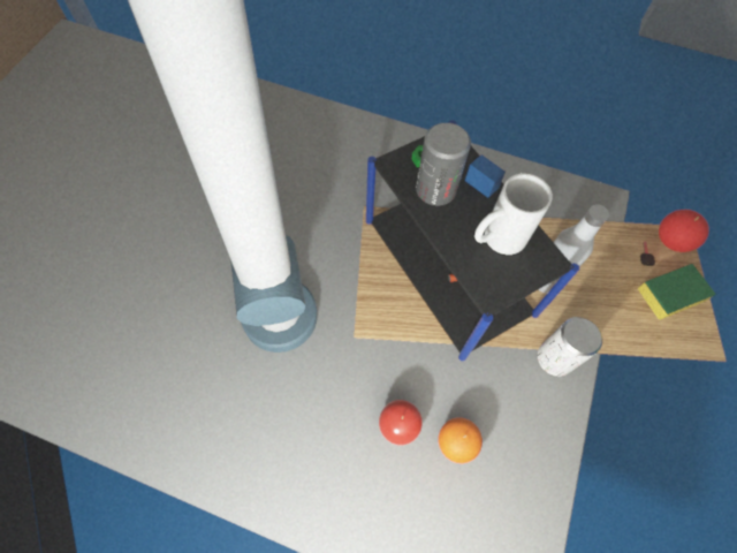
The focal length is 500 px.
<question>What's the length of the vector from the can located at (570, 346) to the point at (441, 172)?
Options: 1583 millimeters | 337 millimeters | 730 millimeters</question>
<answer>337 millimeters</answer>
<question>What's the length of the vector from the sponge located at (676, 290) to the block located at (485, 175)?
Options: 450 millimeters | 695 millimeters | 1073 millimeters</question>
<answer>450 millimeters</answer>
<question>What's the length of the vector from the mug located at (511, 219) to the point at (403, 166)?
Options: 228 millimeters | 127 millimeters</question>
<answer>228 millimeters</answer>
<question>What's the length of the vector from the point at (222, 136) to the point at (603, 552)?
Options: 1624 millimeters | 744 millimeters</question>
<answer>1624 millimeters</answer>
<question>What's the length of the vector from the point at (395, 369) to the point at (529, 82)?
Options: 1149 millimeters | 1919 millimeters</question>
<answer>1919 millimeters</answer>
